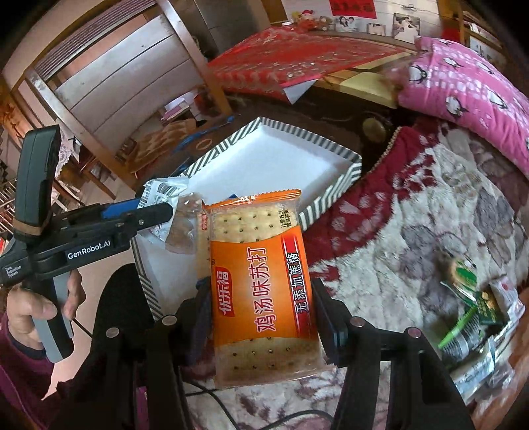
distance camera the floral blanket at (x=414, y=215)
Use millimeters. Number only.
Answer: 216
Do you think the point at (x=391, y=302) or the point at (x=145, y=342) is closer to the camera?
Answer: point at (x=145, y=342)
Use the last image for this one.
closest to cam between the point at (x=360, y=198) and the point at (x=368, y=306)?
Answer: point at (x=368, y=306)
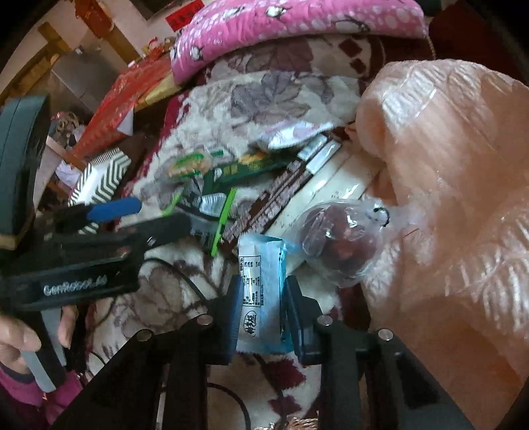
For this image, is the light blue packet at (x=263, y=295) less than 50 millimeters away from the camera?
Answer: No
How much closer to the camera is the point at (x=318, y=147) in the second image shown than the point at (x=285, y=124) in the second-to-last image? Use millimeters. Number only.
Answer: 150
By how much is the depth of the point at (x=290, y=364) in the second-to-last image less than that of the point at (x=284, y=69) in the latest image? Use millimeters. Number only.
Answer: 187
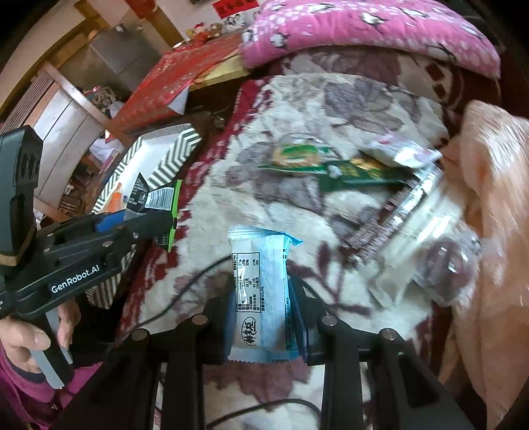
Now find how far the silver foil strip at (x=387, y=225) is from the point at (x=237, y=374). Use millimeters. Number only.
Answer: 190
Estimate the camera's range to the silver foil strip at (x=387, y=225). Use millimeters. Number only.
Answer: 148
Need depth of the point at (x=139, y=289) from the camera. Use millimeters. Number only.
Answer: 256
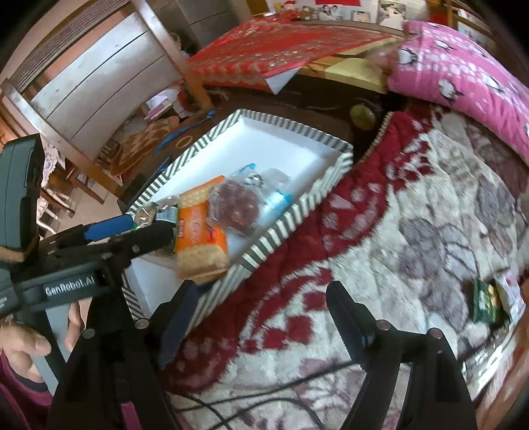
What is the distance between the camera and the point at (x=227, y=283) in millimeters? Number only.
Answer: 189
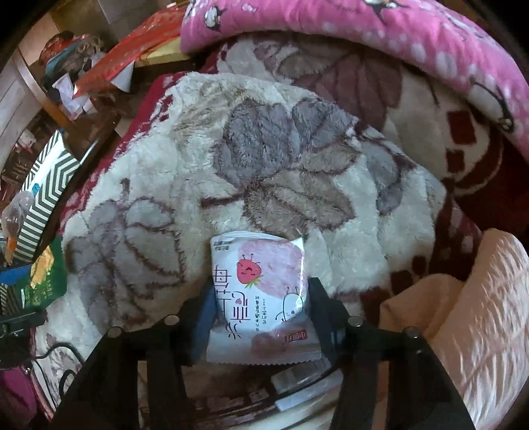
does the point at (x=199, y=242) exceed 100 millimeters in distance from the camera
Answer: Yes
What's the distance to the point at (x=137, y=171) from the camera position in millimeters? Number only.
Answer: 161
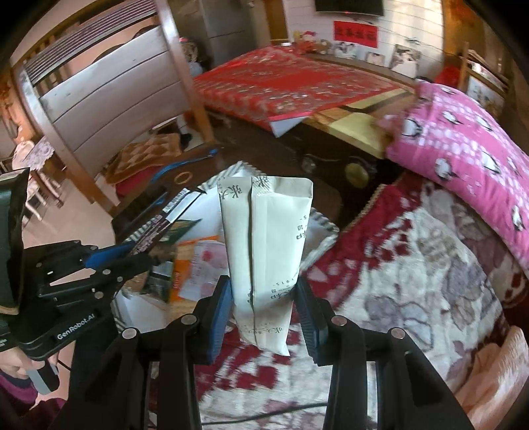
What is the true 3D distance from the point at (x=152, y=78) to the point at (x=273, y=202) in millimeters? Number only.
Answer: 474
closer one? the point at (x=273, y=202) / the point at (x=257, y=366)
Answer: point at (x=273, y=202)
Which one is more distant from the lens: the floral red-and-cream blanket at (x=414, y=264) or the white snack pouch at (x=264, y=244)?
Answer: floral red-and-cream blanket
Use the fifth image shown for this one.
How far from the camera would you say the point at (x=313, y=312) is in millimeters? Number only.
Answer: 94
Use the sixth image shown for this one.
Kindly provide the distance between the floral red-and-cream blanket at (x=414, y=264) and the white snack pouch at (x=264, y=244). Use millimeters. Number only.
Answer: 272
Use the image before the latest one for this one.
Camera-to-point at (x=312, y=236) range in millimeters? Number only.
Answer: 136
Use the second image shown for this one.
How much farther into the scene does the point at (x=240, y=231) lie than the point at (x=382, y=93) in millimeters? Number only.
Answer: 65
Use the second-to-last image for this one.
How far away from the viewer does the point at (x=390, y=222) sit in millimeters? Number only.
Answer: 135
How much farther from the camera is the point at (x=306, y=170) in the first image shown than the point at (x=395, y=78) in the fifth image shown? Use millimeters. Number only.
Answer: 179
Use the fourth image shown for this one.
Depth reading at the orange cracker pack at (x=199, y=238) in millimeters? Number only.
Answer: 204
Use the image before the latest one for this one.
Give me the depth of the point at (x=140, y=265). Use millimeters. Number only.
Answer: 130
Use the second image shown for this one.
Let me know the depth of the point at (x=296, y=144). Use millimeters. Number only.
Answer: 164
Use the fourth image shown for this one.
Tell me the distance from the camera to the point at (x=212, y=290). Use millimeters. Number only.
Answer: 178
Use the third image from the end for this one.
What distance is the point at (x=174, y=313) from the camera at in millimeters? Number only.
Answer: 80
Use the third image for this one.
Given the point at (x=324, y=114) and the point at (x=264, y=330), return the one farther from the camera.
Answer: point at (x=324, y=114)
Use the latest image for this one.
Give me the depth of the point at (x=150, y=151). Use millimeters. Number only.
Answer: 811
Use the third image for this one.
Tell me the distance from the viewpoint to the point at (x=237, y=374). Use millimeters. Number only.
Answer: 154
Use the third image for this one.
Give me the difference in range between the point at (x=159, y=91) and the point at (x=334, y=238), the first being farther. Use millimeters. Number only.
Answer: 519
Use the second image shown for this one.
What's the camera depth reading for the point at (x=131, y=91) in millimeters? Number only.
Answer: 729
